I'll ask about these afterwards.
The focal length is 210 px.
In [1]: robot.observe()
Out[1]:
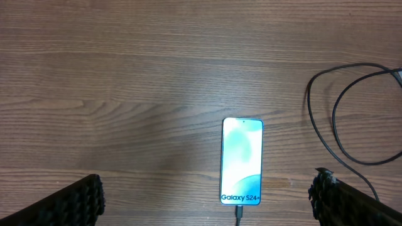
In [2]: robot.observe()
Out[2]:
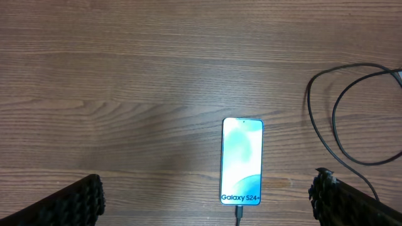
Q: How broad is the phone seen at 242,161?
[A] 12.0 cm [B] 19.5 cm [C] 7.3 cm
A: C
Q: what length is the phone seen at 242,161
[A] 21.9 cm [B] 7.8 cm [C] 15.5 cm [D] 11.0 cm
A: C
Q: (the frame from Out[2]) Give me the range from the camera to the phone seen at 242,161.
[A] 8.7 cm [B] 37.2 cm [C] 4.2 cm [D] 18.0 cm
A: B
